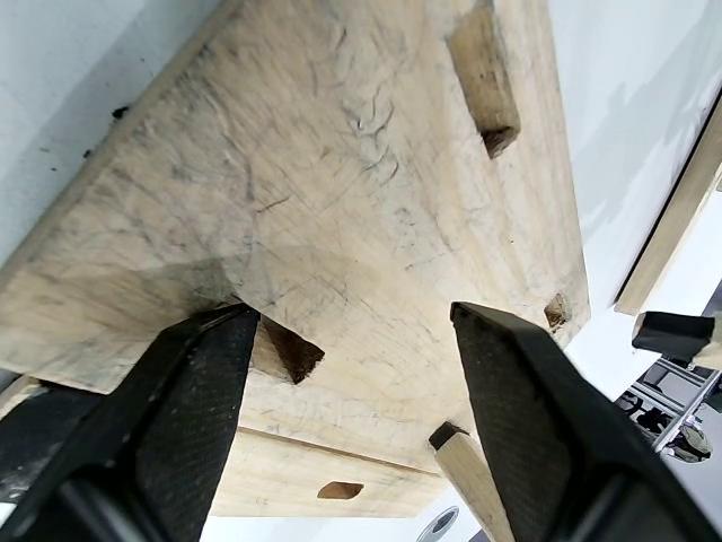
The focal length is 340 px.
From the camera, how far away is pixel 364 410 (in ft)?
0.436

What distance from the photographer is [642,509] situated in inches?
2.58

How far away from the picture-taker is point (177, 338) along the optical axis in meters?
0.069

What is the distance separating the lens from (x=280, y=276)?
10.0cm

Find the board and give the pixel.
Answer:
[337,169]

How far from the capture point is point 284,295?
106 mm

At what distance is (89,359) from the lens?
7.4cm

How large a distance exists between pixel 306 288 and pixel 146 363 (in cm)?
5.0

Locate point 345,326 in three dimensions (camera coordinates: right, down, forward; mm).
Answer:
(-4, 11, 115)

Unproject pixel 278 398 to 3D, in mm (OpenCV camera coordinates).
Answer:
(-24, 33, 107)

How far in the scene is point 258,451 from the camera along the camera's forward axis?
0.123 m

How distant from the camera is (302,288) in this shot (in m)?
0.107
